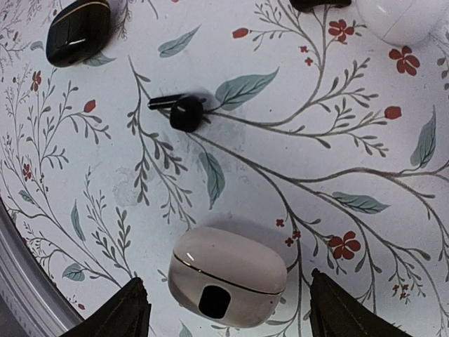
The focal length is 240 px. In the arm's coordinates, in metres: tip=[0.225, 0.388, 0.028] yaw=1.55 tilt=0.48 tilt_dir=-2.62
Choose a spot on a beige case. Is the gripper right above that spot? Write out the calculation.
Beige case: pixel (226, 276)
Where the gripper would land: (228, 289)
Gap right in the image: about 0.001 m
Gap up in the image: about 0.009 m
Image right, in the arm's axes = (cos(yaw), sin(yaw)) = (cos(1.55), sin(1.55)) = (0.021, 1.000)
Image up, in the arm's axes = (-sin(yaw), cos(yaw)) = (-1.000, 0.021)
Move = gap right * image right + gap up * image up = 0.001 * (0.021, 1.000) + 0.009 * (-1.000, 0.021) = (-0.009, 0.001) m
Target = tip + move = (0.225, 0.388) + (-0.009, 0.001) = (0.216, 0.389) m
Length of the move = sqrt((-0.009)^2 + 0.001^2) = 0.009 m
Lined up (within 0.02 m)? 0.009 < 0.02, so yes
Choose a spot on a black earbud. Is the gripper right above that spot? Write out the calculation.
Black earbud: pixel (186, 107)
Where the gripper would land: (228, 289)
Gap right in the image: about -0.020 m
Gap up in the image: about 0.079 m
Image right, in the arm's axes = (cos(yaw), sin(yaw)) = (cos(1.55), sin(1.55)) = (0.021, 1.000)
Image up, in the arm's axes = (-sin(yaw), cos(yaw)) = (-1.000, 0.021)
Move = gap right * image right + gap up * image up = -0.020 * (0.021, 1.000) + 0.079 * (-1.000, 0.021) = (-0.079, -0.018) m
Target = tip + move = (0.225, 0.388) + (-0.079, -0.018) = (0.146, 0.370) m
Length of the move = sqrt((-0.079)^2 + (-0.018)^2) = 0.081 m
Lined up (within 0.02 m)? 0.081 >= 0.02, so no
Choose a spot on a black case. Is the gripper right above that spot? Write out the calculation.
Black case: pixel (78, 31)
Where the gripper would land: (228, 289)
Gap right in the image: about -0.089 m
Gap up in the image: about 0.134 m
Image right, in the arm's axes = (cos(yaw), sin(yaw)) = (cos(1.55), sin(1.55)) = (0.021, 1.000)
Image up, in the arm's axes = (-sin(yaw), cos(yaw)) = (-1.000, 0.021)
Move = gap right * image right + gap up * image up = -0.089 * (0.021, 1.000) + 0.134 * (-1.000, 0.021) = (-0.136, -0.086) m
Target = tip + move = (0.225, 0.388) + (-0.136, -0.086) = (0.089, 0.302) m
Length of the move = sqrt((-0.136)^2 + (-0.086)^2) = 0.161 m
Lined up (within 0.02 m)? 0.161 >= 0.02, so no
